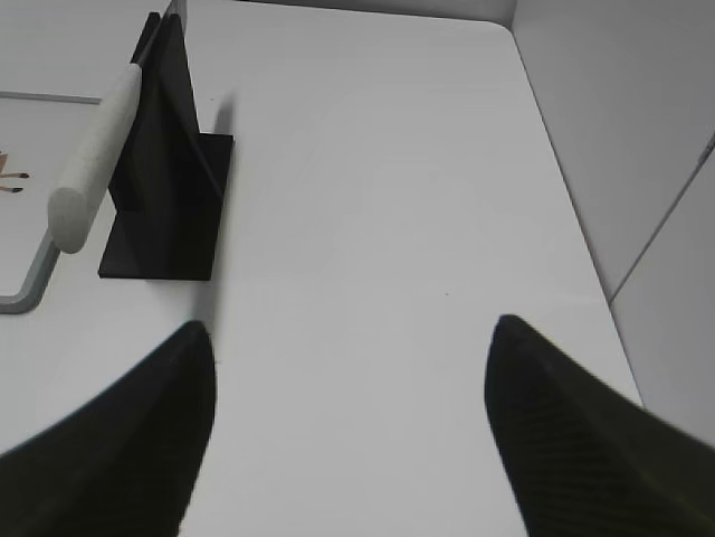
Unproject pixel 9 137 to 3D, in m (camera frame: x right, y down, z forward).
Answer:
(-0.292, -0.092, 0.461)

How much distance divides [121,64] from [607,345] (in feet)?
1.64

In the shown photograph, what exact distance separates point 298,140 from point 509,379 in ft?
1.37

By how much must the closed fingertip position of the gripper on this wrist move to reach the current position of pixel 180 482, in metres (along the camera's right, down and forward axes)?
(-0.031, 0.017, -0.021)

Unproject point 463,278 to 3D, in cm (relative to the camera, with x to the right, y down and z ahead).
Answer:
(7.9, 2.3, 42.2)

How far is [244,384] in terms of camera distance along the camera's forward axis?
0.35 m

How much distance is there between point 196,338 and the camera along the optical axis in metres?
0.11

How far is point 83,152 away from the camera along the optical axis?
0.27 m

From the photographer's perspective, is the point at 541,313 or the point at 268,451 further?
the point at 541,313

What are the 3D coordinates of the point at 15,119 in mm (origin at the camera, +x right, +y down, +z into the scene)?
(-296, -111, 474)

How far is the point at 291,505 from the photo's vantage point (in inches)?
12.33

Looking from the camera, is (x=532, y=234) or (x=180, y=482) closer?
(x=180, y=482)

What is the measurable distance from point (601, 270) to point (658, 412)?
11.7cm

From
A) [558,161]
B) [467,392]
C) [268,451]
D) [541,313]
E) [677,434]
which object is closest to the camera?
[677,434]

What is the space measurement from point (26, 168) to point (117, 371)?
0.664ft

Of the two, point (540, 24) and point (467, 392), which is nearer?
point (467, 392)

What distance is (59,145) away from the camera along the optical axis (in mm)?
460

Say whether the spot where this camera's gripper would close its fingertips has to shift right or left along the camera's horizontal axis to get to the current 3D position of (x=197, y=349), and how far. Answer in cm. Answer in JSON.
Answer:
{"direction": "left", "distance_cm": 3.0}

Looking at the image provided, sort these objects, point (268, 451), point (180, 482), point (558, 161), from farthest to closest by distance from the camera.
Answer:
point (558, 161) → point (268, 451) → point (180, 482)

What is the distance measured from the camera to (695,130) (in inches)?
13.44

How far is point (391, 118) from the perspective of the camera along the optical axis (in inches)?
20.81

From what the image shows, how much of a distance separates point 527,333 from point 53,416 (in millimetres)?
322

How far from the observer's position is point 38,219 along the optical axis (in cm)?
41.1

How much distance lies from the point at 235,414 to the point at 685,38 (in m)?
0.37

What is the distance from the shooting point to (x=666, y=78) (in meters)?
0.37

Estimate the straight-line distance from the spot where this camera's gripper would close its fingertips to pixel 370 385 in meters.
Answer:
0.25

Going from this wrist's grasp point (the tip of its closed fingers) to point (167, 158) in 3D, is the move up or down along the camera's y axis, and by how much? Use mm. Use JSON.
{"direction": "up", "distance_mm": 87}
